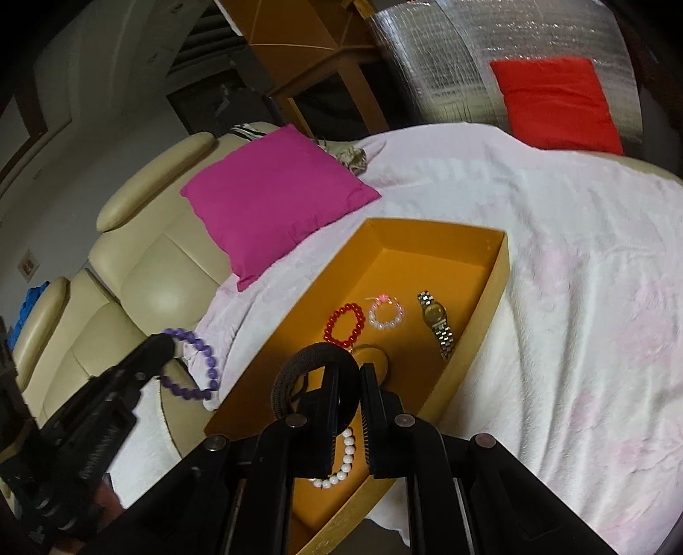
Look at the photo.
I want to know how far the spot at pixel [318, 156] is from the camera. Measure in inches. Tell me briefly.
Answer: It's 23 inches away.
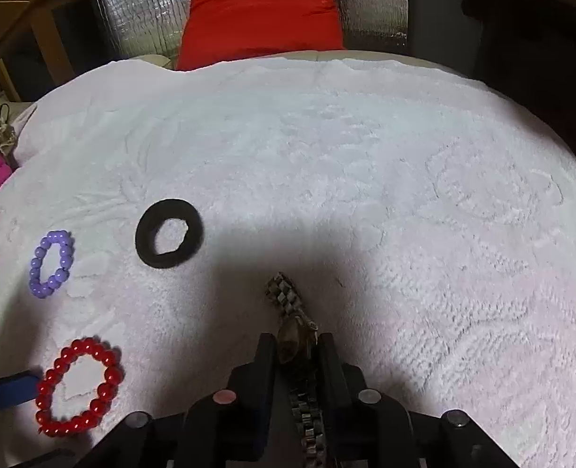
I want to know how far the spot at pixel [515, 411] is from the camera. Measure in inches. Tell me briefly.
Answer: It's 3 inches away.
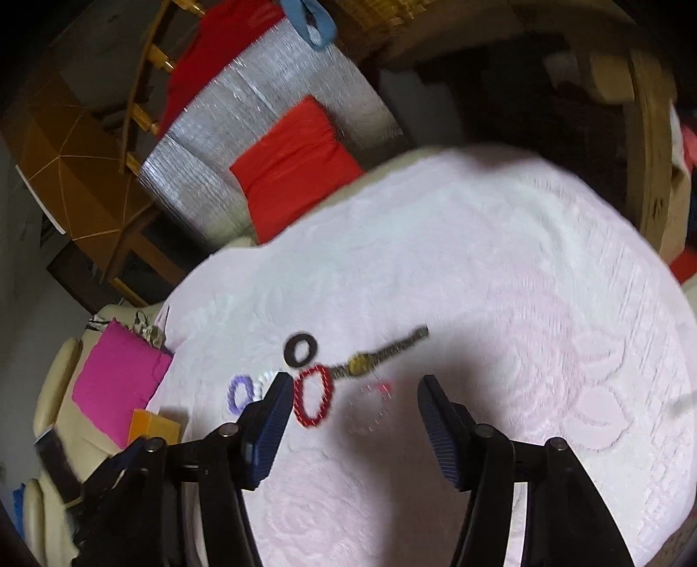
I want to know how far the spot at pixel [458, 174] is from the camera. Measure in inches. Tell me briefly.
Answer: It's 13 inches away.
